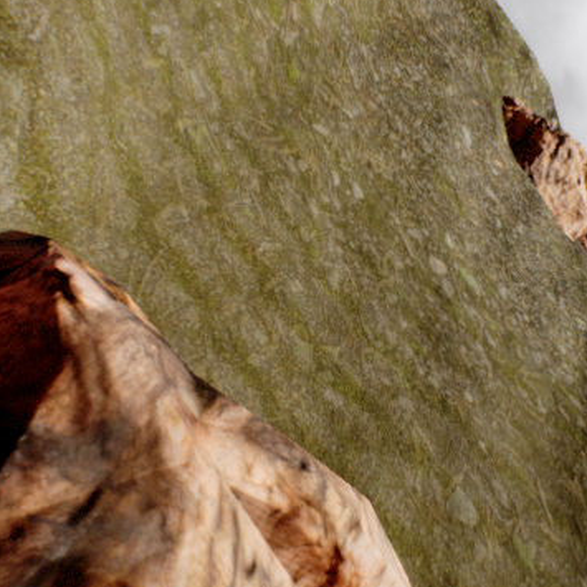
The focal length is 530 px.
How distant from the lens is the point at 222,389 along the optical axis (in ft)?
44.7

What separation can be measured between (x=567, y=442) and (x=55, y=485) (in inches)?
899

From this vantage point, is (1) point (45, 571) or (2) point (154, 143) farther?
(2) point (154, 143)

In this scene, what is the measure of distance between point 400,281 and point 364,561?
47.4 ft

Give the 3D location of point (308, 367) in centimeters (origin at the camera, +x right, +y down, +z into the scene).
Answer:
(54, 230, 1652)

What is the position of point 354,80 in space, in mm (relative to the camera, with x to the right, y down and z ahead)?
(3764, -12756, 31086)

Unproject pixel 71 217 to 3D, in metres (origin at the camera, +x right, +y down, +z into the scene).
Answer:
(-5.02, -1.77, 12.86)

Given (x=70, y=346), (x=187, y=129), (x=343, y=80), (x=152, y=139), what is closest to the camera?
(x=70, y=346)

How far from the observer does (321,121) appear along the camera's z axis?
25.9 m

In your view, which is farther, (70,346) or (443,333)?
(443,333)

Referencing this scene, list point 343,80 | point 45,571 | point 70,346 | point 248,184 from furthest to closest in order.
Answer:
1. point 343,80
2. point 248,184
3. point 70,346
4. point 45,571

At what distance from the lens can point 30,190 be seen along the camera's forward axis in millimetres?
11983

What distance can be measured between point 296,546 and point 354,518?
1266 millimetres

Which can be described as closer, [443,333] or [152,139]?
[152,139]

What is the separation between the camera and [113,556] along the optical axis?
22.9 ft

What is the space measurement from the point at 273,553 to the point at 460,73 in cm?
4745

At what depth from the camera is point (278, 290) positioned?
691 inches

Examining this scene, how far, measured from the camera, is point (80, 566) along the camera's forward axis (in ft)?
22.2

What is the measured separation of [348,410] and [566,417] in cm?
1475

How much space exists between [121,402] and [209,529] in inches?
91.7

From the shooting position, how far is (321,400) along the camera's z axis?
15991 millimetres

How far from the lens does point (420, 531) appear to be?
14.9m

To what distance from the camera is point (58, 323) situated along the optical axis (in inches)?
325
